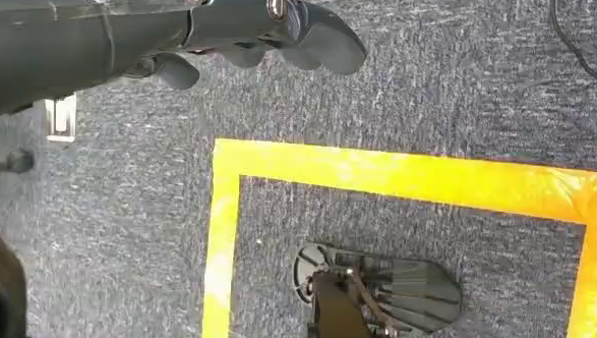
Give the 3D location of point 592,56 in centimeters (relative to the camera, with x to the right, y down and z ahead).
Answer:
(33.3, -12.7, 53.4)

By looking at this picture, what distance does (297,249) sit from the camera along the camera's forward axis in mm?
710

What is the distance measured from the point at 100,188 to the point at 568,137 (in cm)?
85.7

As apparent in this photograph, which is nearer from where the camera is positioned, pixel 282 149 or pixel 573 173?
pixel 573 173

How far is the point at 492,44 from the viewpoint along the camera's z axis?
1.909 feet

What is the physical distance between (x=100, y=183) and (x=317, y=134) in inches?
21.12

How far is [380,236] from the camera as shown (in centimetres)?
64.7

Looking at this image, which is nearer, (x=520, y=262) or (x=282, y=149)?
(x=520, y=262)

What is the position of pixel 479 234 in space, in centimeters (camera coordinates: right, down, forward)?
(23.3, 8.6, 58.8)

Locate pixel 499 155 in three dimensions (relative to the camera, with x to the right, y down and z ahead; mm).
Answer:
(252, -17, 578)

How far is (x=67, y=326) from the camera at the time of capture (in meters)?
0.99

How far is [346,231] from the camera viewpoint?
0.67m

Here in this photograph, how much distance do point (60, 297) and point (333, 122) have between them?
2.676 feet

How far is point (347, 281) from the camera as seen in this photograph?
609 millimetres

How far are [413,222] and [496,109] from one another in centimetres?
18.1

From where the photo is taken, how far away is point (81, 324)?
97.0 cm

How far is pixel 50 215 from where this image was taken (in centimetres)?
102.1

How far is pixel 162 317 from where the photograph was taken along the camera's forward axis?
851mm

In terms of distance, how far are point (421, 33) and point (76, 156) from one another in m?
0.78

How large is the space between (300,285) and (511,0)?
0.46 m
